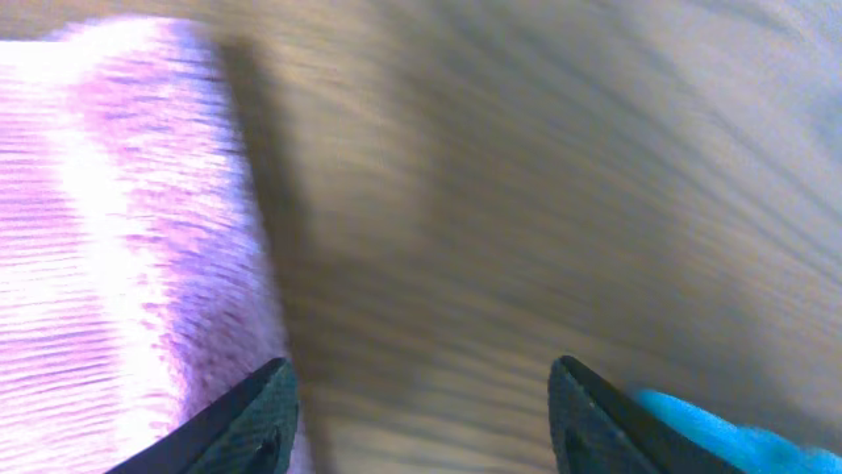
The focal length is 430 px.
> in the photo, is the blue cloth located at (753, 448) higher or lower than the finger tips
lower
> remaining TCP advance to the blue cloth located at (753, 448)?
33 mm
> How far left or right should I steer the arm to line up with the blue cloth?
right 118 mm
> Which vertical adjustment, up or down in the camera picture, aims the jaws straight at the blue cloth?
down
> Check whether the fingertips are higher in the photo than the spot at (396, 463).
yes
